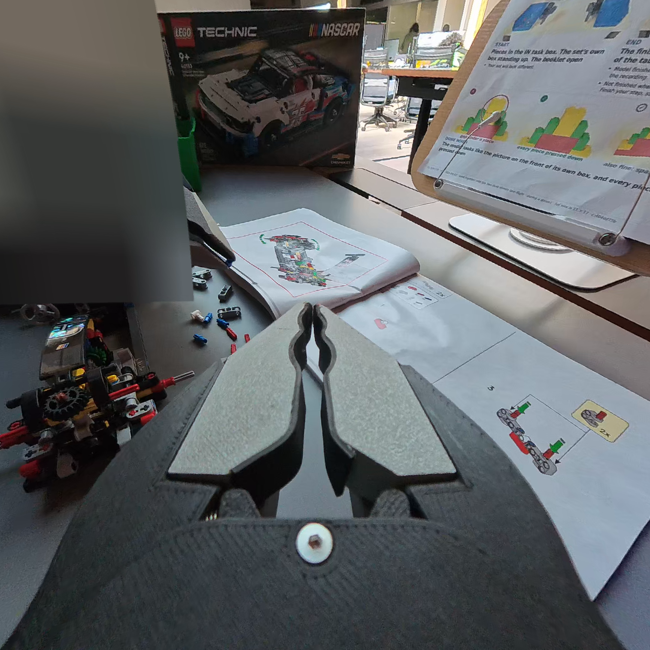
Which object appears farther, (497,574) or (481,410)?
(481,410)

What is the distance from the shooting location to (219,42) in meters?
0.615

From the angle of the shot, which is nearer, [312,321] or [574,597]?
[574,597]

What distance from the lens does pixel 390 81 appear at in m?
4.638

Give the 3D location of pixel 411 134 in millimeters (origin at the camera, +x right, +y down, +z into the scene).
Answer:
(1197, -2663, 4396)

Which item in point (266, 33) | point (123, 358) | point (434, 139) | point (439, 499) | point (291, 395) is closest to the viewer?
point (439, 499)

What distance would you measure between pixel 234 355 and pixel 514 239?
482mm

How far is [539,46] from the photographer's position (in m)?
0.351

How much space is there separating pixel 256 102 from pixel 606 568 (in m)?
0.855

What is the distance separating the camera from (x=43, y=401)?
16.8cm

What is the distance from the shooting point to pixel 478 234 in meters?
0.458

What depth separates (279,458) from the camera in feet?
0.223

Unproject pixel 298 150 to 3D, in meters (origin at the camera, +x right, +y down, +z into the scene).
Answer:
(-0.066, -0.413, 0.731)

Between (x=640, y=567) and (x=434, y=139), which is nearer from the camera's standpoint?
(x=640, y=567)

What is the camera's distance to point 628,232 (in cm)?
28.5

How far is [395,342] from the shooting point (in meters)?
0.277

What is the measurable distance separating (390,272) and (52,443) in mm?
322

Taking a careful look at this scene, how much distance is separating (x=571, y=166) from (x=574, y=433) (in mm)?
269

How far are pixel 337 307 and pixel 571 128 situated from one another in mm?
297

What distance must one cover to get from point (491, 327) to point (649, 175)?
18.3 centimetres

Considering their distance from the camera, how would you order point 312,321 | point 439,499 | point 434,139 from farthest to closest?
point 434,139 → point 312,321 → point 439,499

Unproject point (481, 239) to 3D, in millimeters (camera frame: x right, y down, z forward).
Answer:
(224, -122, 449)

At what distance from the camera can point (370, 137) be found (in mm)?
4617
